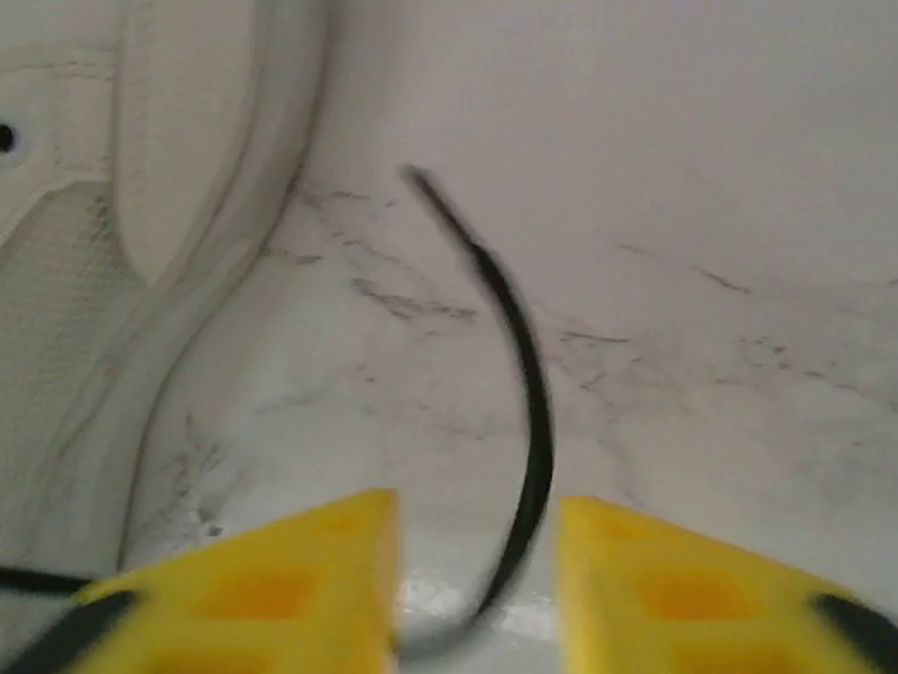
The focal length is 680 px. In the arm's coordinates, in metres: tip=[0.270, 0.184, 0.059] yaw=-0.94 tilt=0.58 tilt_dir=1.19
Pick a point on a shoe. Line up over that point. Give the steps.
Shoe: pixel (83, 193)
Where the gripper would land: (559, 456)
Error right in the picture ≈ -0.069 m
Error up in the picture ≈ 0.049 m
Picture right, in the arm's axes = (cos(yaw), sin(yaw)) = (cos(-0.94), sin(-0.94)) = (0.590, -0.808)
Picture up, in the arm's axes = (-sin(yaw), cos(yaw)) = (0.808, 0.590)
Move = error right × picture right + error up × picture up = -0.069 × (0.590, -0.808) + 0.049 × (0.808, 0.590) = (-0.001, 0.085) m
Target = tip + move = (0.270, 0.184) + (-0.001, 0.085) = (0.269, 0.269) m
Distance to move = √((-0.001)² + 0.085²) = 0.085 m
Lined up before the move (within 0.02 m)? 0.085 ≥ 0.02, so no
